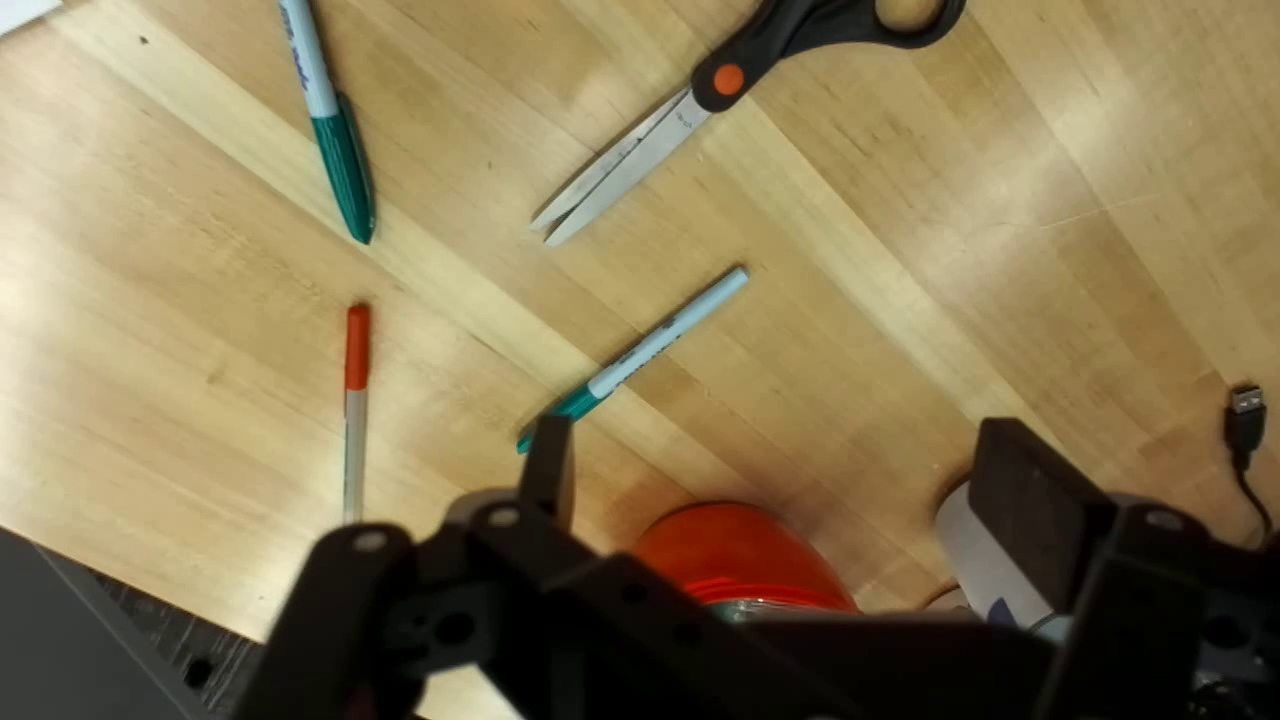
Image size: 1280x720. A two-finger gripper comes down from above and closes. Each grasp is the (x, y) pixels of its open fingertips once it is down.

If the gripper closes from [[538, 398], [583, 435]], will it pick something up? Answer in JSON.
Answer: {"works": false, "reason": "misses"}

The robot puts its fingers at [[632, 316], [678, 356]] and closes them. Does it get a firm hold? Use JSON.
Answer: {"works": true}

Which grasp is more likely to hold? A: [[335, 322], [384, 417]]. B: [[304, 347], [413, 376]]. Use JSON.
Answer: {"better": "B", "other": "slips"}

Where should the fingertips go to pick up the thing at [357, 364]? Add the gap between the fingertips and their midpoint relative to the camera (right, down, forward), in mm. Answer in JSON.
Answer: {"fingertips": [[325, 402], [391, 412]], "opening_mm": 30, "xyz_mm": [-135, 22, 352]}

